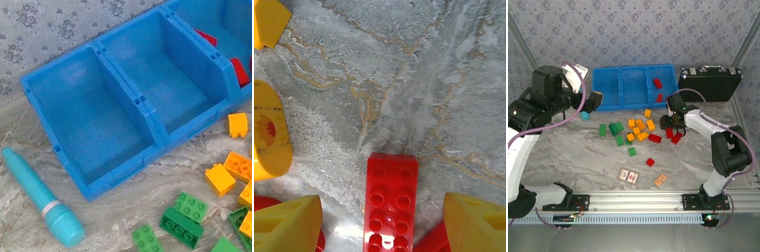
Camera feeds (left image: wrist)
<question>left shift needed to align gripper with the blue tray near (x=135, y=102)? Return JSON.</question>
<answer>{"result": true}</answer>
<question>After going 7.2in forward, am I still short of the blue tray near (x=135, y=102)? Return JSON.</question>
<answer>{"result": true}</answer>
